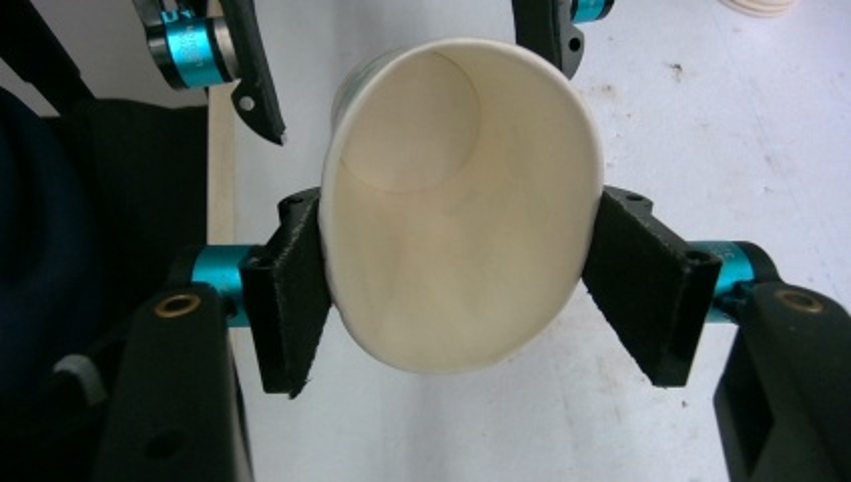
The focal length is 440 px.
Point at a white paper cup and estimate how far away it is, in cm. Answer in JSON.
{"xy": [462, 177], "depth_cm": 13.6}
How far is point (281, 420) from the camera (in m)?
0.183
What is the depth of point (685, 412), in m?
0.198
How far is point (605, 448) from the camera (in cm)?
19.0
